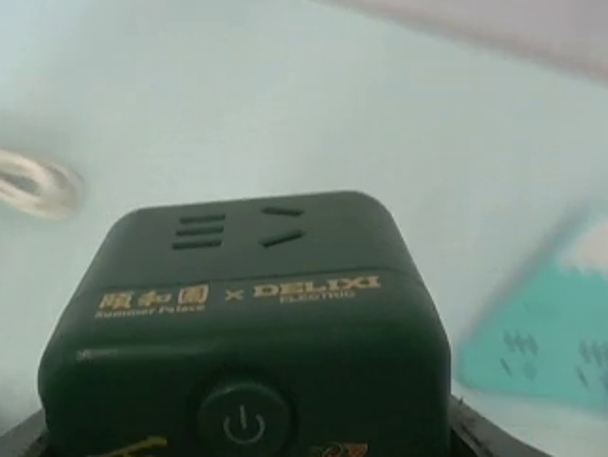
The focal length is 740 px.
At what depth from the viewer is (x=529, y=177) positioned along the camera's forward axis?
1.669 feet

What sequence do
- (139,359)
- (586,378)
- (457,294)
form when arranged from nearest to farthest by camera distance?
(139,359), (586,378), (457,294)

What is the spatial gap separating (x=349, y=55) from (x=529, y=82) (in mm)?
131

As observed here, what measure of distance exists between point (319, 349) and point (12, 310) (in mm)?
458

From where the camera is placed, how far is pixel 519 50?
0.557m

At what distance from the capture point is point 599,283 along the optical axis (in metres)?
0.449

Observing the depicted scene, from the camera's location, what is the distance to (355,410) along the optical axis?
100mm

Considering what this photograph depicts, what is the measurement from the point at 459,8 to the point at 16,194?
1.147ft

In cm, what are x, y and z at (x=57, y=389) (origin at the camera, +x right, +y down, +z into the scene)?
(-3.4, 2.2, 9.9)

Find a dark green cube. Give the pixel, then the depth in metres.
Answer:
(243, 412), 0.098 metres

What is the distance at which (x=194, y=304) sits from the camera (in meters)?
0.103

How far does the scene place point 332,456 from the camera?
0.102m

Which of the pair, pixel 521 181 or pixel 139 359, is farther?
pixel 521 181

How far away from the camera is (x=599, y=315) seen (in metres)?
0.432

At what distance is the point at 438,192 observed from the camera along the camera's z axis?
511mm

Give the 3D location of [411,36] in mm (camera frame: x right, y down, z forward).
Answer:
(80, -143, 570)

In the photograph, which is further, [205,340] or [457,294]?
[457,294]

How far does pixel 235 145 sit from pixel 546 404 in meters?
0.275
